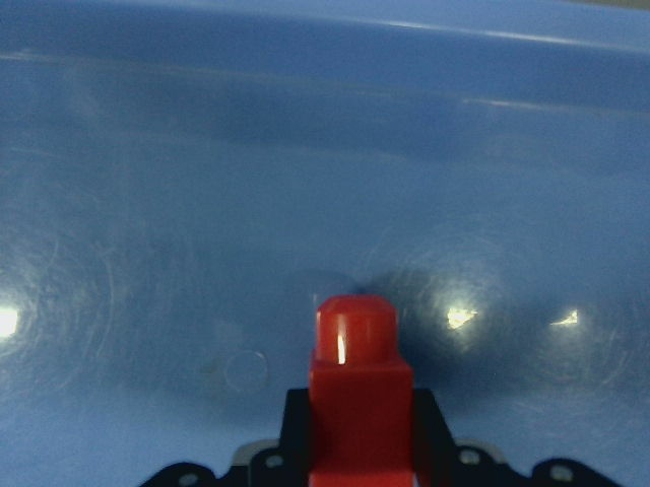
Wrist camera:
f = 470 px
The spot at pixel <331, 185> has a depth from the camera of 17.2 cm.
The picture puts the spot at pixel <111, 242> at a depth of 16.9 cm.
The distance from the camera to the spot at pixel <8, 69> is 16.3 cm.
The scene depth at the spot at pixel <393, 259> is 17.5 cm.
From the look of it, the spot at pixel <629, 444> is 18.5 cm from the camera.
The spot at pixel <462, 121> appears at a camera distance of 17.3 cm.
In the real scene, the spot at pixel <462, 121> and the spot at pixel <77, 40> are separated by 13.6 cm, point to point.
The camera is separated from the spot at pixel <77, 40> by 15.5 cm.
